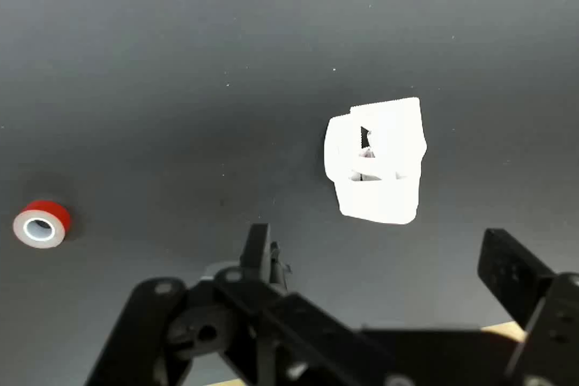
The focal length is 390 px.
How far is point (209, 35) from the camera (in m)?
0.41
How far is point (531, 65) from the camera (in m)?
0.50
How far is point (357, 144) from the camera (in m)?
0.50
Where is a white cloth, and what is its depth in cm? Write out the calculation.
Pixel: (398, 195)
Endpoints: (375, 103), (375, 222)
Size in the image = 222 - 103 = 119 px
Physical size ~ 14.9 cm
Depth = focal length * physical size / size in the image = 390 * 14.9 / 119 = 48.8 cm
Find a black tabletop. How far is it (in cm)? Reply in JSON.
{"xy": [173, 123], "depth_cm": 44.7}
